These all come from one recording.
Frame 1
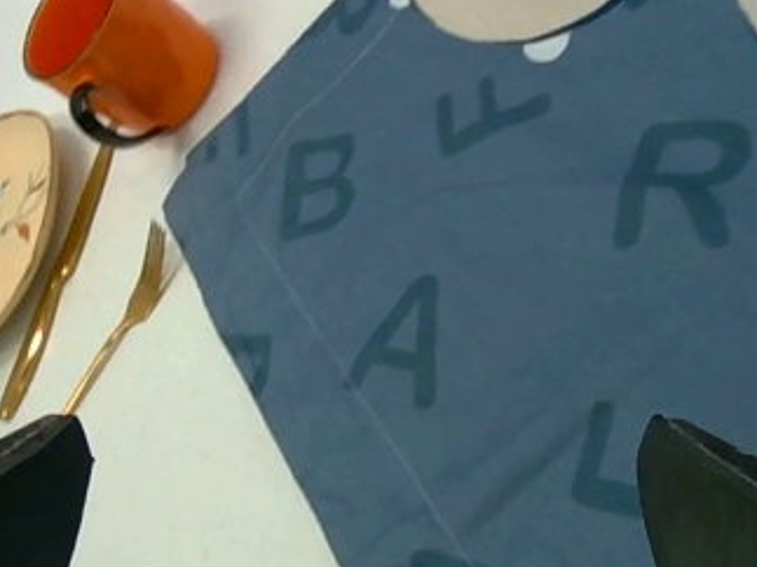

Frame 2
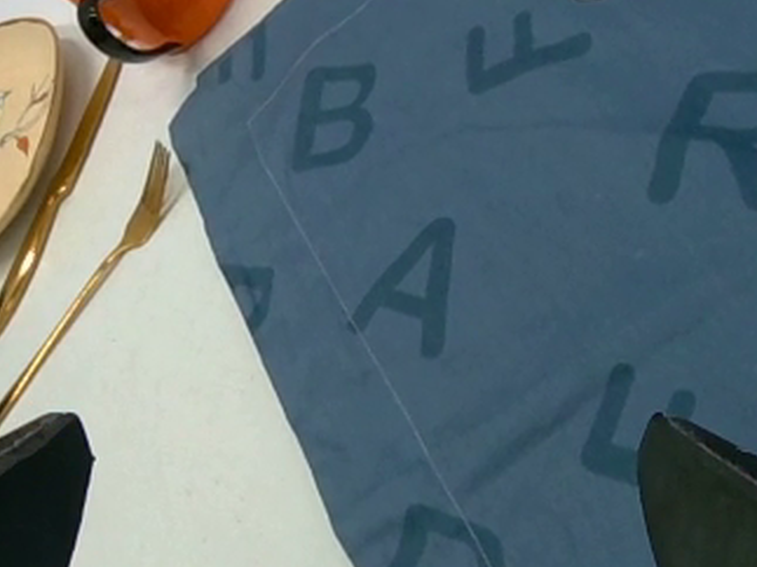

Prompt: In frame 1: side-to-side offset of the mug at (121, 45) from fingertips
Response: 13.8 centimeters left.

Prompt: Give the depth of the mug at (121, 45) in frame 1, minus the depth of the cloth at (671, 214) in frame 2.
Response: 19.6 centimeters.

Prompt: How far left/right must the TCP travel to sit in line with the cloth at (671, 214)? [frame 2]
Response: 11.1 centimeters right.

